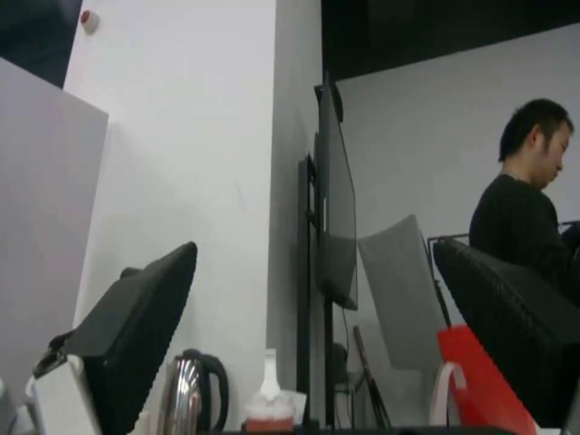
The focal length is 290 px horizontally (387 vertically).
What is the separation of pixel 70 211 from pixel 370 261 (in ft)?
5.24

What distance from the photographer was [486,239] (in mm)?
1113

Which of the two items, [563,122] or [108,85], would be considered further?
[108,85]

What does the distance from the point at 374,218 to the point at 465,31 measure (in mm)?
2042

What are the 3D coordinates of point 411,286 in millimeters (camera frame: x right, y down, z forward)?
(697, 296, 1697)

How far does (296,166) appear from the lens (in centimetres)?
136.9

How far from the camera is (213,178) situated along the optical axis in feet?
3.82

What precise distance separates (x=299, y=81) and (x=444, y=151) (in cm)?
236.2

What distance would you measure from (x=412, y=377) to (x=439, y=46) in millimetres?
2898

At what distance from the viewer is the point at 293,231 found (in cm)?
125.5

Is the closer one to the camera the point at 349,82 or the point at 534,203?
the point at 534,203

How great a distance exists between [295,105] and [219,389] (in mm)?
1012

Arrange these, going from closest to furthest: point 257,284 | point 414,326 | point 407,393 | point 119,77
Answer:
point 257,284 → point 119,77 → point 414,326 → point 407,393

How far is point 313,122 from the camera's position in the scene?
69.08 inches

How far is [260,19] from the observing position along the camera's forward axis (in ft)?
4.27

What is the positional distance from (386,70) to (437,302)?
2.77m

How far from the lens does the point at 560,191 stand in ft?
9.19

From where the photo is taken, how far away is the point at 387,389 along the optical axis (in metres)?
2.99

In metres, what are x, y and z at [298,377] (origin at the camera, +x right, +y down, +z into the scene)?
(0.026, 0.415, 1.011)

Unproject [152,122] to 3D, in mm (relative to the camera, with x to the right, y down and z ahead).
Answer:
(-633, -326, 1331)

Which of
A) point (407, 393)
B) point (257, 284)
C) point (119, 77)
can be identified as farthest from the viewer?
point (407, 393)

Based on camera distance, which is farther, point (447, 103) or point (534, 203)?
point (447, 103)

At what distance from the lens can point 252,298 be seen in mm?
1001
